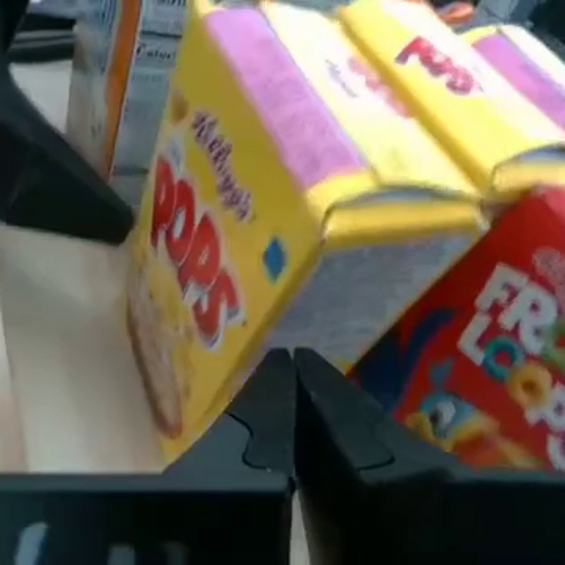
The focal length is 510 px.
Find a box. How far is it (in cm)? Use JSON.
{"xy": [317, 204], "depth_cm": 8.9}
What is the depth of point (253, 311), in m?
0.109
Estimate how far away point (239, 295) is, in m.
0.114
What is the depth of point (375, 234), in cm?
9.3
